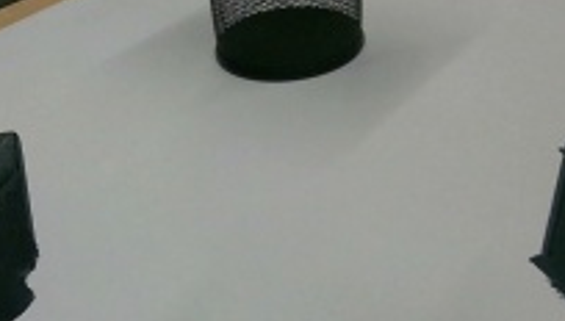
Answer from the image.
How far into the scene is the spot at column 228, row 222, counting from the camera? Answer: Looking through the camera, the spot at column 228, row 222 is about 0.229 m away.
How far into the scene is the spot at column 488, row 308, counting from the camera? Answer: Looking through the camera, the spot at column 488, row 308 is about 0.186 m away.
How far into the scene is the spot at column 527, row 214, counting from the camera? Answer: Looking through the camera, the spot at column 527, row 214 is about 0.219 m away.
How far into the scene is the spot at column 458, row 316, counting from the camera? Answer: Looking through the camera, the spot at column 458, row 316 is about 0.185 m away.
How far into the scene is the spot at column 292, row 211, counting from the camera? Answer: Looking through the camera, the spot at column 292, row 211 is about 0.232 m away.
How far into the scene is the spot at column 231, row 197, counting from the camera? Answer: Looking through the camera, the spot at column 231, row 197 is about 0.242 m away.
